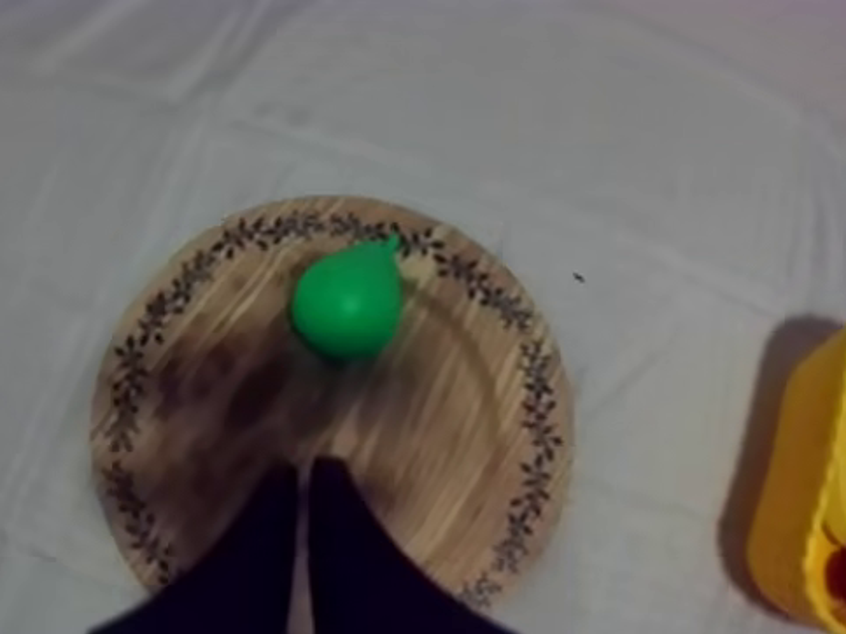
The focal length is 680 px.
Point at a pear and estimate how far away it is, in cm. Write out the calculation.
Position in the image: (347, 302)
Opposite edges: (290, 321), (404, 289)
Size in the image = sqrt((404 - 290)^2 + (321 - 289)^2) = 118 px
True size: about 7.0 cm
Distance from the camera = focal length * true size / size in the image = 680 * 7.0 / 118 = 40.3 cm
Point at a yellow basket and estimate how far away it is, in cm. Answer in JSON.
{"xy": [789, 470], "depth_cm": 36.0}
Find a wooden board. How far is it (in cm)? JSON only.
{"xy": [493, 454], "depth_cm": 41.5}
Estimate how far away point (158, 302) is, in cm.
44.2
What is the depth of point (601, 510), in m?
0.408
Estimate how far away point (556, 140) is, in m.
0.474
